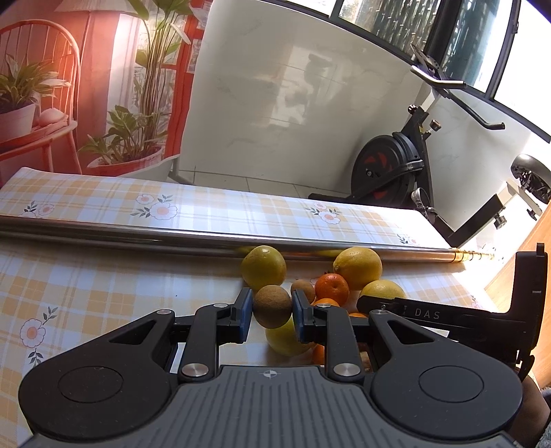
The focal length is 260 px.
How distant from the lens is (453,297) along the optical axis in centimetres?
35.7

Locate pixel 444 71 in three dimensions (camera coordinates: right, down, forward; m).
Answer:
(1.199, -1.120, 1.208)

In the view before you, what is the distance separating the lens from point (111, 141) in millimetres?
738

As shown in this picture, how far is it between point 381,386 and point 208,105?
1.329 meters

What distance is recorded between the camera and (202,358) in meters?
0.066

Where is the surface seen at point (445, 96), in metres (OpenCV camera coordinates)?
(0.784, -0.617, 0.839)

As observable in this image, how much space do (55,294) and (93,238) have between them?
3.04 inches

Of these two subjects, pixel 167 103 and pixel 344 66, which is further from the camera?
pixel 344 66

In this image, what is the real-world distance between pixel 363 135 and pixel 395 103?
296 millimetres

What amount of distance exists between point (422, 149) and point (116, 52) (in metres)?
1.259

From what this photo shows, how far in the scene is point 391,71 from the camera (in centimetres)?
115.1

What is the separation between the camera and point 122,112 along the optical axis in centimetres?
71.0

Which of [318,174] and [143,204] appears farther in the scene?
[318,174]

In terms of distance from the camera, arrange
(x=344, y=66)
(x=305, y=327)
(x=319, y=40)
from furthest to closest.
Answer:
1. (x=344, y=66)
2. (x=319, y=40)
3. (x=305, y=327)

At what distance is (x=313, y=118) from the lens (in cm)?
131.9

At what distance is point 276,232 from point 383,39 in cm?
152.1

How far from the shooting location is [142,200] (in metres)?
0.338

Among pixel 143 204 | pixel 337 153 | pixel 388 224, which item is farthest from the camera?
pixel 337 153

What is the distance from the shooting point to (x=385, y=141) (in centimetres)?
119.1

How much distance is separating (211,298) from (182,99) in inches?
36.86

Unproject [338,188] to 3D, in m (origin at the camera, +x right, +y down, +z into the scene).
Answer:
(0.447, -0.300, 1.653)

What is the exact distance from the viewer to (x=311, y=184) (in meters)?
1.609

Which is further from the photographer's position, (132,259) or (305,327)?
(132,259)
